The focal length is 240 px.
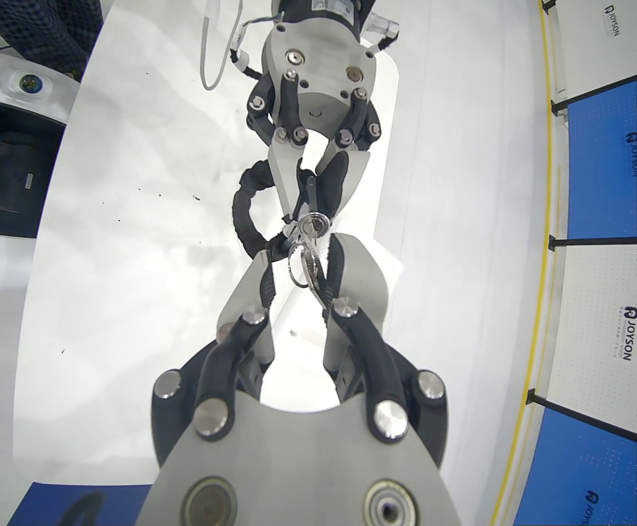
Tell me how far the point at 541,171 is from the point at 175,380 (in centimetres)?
321.5

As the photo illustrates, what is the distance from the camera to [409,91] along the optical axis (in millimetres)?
1408

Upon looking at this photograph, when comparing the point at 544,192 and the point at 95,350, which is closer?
the point at 95,350

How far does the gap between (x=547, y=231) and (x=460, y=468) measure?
229.5cm

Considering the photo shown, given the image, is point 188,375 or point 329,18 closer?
point 188,375

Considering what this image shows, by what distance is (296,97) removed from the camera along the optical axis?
5.48 inches

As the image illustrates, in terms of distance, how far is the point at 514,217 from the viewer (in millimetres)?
1913

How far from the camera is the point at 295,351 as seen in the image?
0.456 metres

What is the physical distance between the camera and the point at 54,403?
0.339 m

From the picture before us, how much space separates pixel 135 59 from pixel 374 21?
0.417m

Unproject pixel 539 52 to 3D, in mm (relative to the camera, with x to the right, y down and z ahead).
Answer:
(2467, -2147, 2162)

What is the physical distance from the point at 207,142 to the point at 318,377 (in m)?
0.525

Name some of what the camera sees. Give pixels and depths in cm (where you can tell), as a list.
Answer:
- key ring (296, 266)
- keyhole (314, 227): 14.5 cm

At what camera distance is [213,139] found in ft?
1.401

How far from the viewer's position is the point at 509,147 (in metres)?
1.873

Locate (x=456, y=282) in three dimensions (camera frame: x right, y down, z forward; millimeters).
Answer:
(1017, 199, 1589)

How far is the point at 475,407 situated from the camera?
1.680 m

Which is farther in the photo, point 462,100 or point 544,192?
point 544,192
